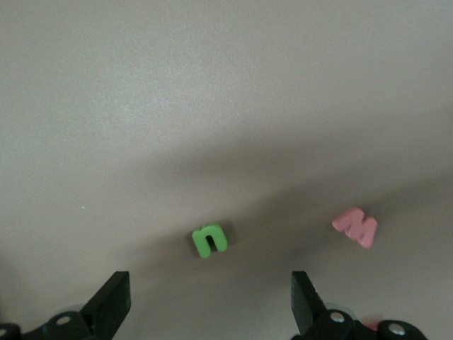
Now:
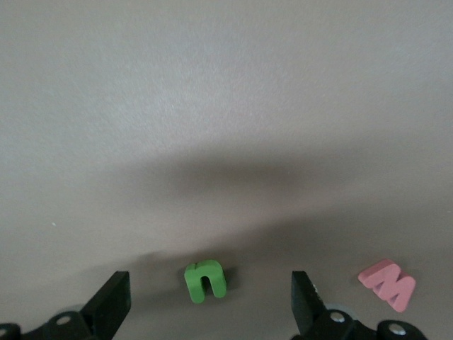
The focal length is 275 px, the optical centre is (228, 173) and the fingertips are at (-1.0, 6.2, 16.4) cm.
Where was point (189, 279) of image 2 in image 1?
[196, 238]
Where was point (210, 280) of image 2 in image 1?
[213, 238]
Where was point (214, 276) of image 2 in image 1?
[216, 235]
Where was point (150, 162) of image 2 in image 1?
[154, 149]
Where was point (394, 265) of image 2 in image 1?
[359, 210]
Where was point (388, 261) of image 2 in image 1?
[354, 207]
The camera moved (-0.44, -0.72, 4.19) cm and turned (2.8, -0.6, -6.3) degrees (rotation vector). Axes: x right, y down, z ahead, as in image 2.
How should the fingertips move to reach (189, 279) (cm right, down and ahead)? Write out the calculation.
Same point in image 1: (196, 238)
Lens distortion: small
With the camera's turn undone = (196, 238) rotated by (-2.8, 0.6, 6.3) degrees = (191, 248)
Disparity in y = 248 - 279 = -31 px
Pixels from centre = 248 - 173 = 75 px
Depth = (focal length * move down - pixels from centre * move ahead) / disparity = (275 * (-0.72) - 75 * 4.19) / (-31) = (-198 - 314.25) / (-31) = -512.25 / (-31) = 16.5 cm
Right of the camera = (x - centre x) * depth / focal length = (189 - 228) * 16.5 / 275 = -2.3 cm
Down from the camera = (y - centre y) * depth / focal length = (279 - 173) * 16.5 / 275 = 6.4 cm
Offset = (right, down, depth) - fingertips = (-2.3, 6.4, 16.5) - (-1.0, 6.2, 16.4) = (-1.3, 0.2, 0.1) cm
Between the fingers? yes
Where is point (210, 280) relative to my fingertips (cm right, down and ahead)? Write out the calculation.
Same point in image 1: (213, 238)
Lens distortion: small
With the camera's turn undone = (213, 238) rotated by (-2.8, 0.6, 6.3) degrees = (208, 250)
Disparity in y = 250 - 280 = -30 px
Pixels from centre = 250 - 173 = 77 px
Depth = (focal length * move down - pixels from centre * move ahead) / disparity = (275 * (-0.72) - 77 * 4.19) / (-30) = (-198 - 322.63) / (-30) = -520.63 / (-30) = 17.4 cm
Right of the camera = (x - centre x) * depth / focal length = (210 - 228) * 17.4 / 275 = -1.1 cm
Down from the camera = (y - centre y) * depth / focal length = (280 - 173) * 17.4 / 275 = 6.8 cm
Offset = (right, down, depth) - fingertips = (-1.1, 6.8, 17.4) - (-1.0, 6.2, 16.4) = (-0.1, 0.6, 1.0) cm
Between the fingers? maybe
